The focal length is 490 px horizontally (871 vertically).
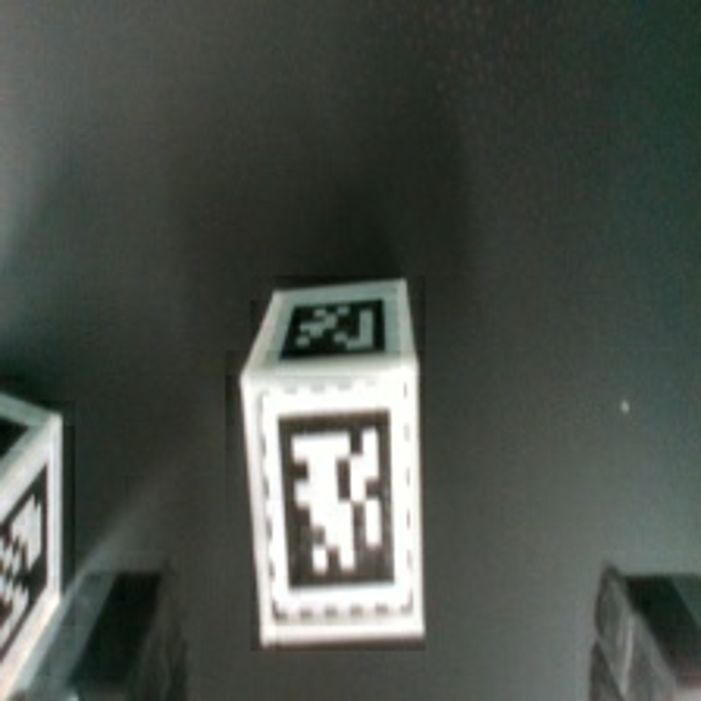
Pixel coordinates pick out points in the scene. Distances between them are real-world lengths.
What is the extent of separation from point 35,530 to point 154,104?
62mm

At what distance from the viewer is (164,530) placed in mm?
126

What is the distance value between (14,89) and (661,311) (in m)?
0.146

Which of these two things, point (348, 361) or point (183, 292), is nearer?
point (348, 361)

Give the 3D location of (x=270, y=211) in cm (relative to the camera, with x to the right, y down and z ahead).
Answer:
(-1.9, -1.7, 11.0)

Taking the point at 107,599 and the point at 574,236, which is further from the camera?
the point at 574,236

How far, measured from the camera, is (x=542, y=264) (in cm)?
11.1

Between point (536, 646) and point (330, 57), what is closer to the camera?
point (330, 57)

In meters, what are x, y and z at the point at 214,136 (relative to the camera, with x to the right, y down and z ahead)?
(-0.031, -0.026, 0.108)

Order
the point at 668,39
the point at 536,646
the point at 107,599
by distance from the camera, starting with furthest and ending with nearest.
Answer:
the point at 536,646 → the point at 668,39 → the point at 107,599

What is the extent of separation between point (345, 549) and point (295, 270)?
1.56 inches

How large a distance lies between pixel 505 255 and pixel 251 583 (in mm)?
78

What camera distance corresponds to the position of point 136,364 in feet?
0.387

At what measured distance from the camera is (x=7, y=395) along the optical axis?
12.0cm

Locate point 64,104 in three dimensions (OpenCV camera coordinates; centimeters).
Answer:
(-6.3, -2.9, 10.8)

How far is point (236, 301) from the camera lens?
114 mm

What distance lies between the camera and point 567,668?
130mm

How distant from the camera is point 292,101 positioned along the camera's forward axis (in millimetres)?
106

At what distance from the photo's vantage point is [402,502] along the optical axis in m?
0.088

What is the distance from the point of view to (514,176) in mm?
107

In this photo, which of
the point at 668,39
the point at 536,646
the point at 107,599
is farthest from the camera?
the point at 536,646

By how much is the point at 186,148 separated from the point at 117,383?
1.46 inches

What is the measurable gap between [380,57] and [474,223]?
0.094 ft
